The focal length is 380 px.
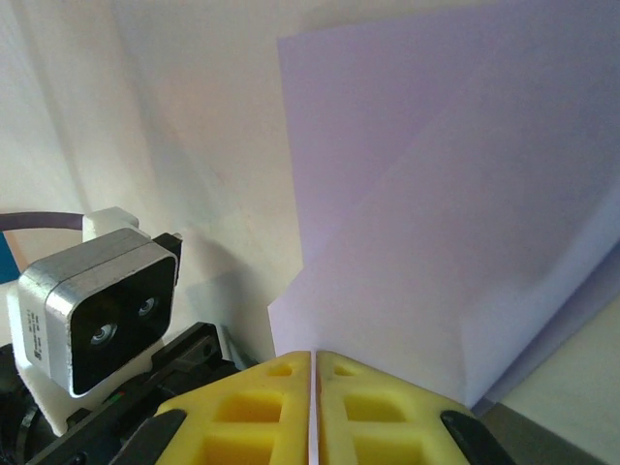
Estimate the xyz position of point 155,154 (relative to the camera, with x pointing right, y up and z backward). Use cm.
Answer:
(-8.6, 4.4, -21.3)

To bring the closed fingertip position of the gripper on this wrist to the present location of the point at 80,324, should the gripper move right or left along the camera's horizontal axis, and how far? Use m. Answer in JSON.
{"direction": "left", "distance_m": 0.067}

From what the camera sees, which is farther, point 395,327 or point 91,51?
point 91,51

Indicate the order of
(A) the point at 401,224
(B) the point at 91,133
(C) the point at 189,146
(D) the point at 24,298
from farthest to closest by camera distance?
1. (B) the point at 91,133
2. (C) the point at 189,146
3. (D) the point at 24,298
4. (A) the point at 401,224

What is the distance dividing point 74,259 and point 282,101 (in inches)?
3.18

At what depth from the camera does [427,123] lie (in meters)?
0.066

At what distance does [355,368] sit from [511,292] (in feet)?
0.118

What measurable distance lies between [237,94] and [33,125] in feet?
2.133

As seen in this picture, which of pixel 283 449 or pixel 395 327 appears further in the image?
pixel 395 327

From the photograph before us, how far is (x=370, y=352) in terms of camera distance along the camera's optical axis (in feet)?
0.278

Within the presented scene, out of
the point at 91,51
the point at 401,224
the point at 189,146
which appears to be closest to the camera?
the point at 401,224

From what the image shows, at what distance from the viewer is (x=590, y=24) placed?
0.045 metres

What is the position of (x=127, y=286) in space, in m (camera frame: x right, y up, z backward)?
(-0.058, -0.017, -0.122)

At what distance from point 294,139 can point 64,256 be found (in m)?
0.081

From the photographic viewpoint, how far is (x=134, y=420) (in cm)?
14.2

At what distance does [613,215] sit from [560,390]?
0.031 metres

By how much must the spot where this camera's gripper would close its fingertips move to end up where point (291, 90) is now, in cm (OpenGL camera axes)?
(-0.6, 6.9, -0.1)

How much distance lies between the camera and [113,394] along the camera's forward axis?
5.99 inches

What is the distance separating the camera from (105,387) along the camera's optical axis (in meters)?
0.150

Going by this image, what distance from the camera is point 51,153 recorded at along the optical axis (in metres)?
0.620

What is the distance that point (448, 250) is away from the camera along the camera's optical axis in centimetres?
6.8

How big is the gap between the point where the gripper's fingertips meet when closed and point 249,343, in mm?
93

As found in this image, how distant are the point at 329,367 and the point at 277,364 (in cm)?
1.1

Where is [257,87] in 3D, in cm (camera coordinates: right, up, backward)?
(-1.4, 4.1, -10.7)

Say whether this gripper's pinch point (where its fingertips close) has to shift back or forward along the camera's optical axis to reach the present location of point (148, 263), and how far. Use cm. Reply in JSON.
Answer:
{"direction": "forward", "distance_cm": 3.4}

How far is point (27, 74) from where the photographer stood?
0.586 meters
